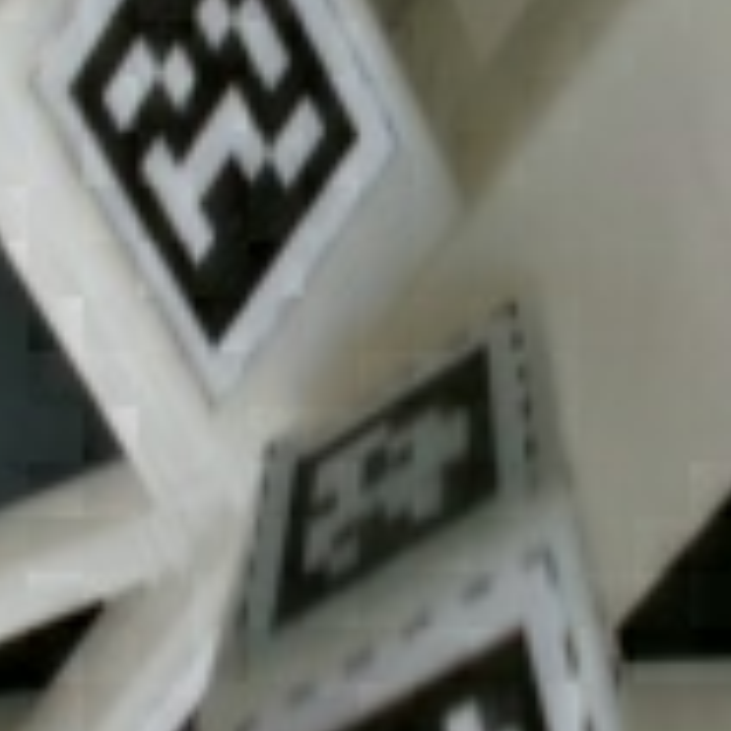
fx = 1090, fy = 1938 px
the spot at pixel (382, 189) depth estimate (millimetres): 115
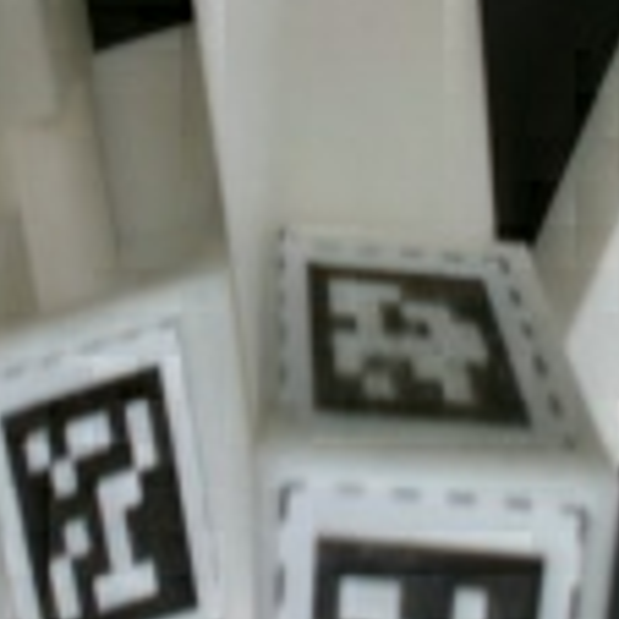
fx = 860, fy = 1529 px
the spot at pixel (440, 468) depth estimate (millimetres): 70
